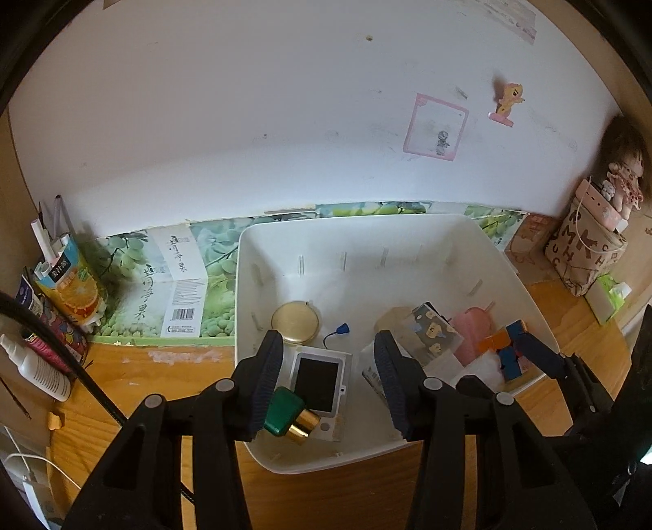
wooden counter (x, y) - (163, 379)
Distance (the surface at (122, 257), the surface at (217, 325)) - 18.0 centimetres.
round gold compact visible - Yep.
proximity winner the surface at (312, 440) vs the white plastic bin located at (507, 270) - The surface at (312, 440).
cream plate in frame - Nope.
